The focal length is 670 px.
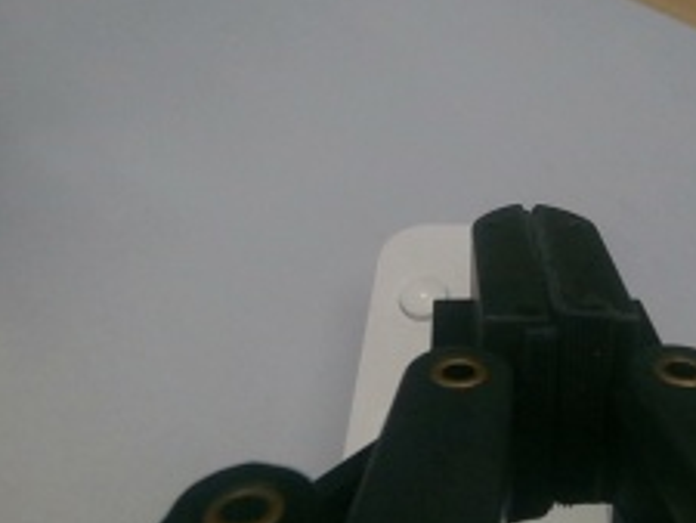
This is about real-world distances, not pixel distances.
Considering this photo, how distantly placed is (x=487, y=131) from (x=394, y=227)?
0.072 metres

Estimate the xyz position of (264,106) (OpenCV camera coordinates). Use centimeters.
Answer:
(-3.9, -7.5, 33.2)

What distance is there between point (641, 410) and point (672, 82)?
29.4 cm

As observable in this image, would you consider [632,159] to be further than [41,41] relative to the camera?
No

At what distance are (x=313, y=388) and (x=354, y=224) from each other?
7.3cm

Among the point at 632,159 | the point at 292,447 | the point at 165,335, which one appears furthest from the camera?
the point at 632,159

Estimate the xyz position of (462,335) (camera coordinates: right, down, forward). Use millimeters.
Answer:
(15, 10, 87)

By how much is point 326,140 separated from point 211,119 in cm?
5.9

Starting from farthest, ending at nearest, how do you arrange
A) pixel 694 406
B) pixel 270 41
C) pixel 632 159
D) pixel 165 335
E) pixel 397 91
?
pixel 270 41, pixel 397 91, pixel 632 159, pixel 165 335, pixel 694 406

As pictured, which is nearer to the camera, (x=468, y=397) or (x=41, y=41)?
(x=468, y=397)

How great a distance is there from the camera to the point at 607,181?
27.2cm

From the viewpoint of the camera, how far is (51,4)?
1.378ft

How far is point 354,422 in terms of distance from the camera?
192 mm

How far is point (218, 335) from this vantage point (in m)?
0.249

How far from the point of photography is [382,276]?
0.219 metres

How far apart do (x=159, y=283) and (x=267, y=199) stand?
0.180 ft

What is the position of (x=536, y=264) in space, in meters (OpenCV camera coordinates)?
(0.025, 0.000, 0.087)

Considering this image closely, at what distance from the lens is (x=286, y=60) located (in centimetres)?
35.7

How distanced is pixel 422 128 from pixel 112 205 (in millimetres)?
137

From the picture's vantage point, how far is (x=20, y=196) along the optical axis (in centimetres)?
31.0

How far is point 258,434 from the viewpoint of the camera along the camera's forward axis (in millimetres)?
223

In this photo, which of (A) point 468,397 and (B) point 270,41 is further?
(B) point 270,41

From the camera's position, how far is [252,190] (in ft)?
0.970
